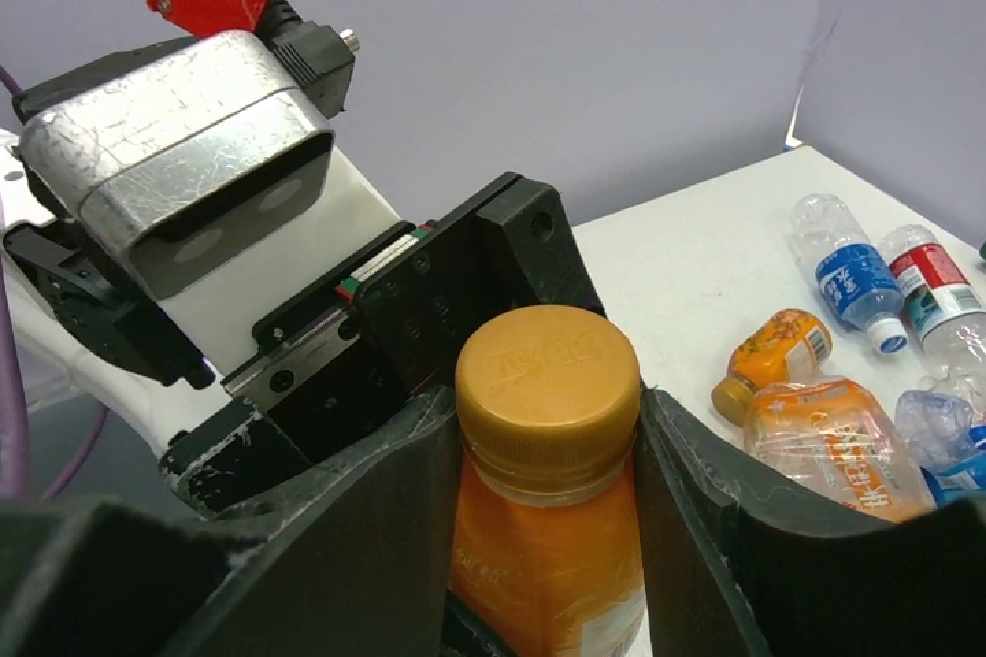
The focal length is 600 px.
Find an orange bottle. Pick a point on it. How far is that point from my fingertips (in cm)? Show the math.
Where the fingertips would meet: at (546, 400), depth ≈ 14.9 cm
Orange bottle: at (782, 355), depth ≈ 51.9 cm
Ahead = object depth - fingertip depth = 51.9 - 14.9 = 37.0 cm
Right of the fingertips ≈ 19.9 cm
Down from the fingertips ≈ 0.6 cm
Straight-line distance = √(ahead² + right² + down²) = √(37.0² + 19.9² + 0.6²) = 42.0 cm
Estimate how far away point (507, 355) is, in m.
0.128
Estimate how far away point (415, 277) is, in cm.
15.0
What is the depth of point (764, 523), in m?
0.063
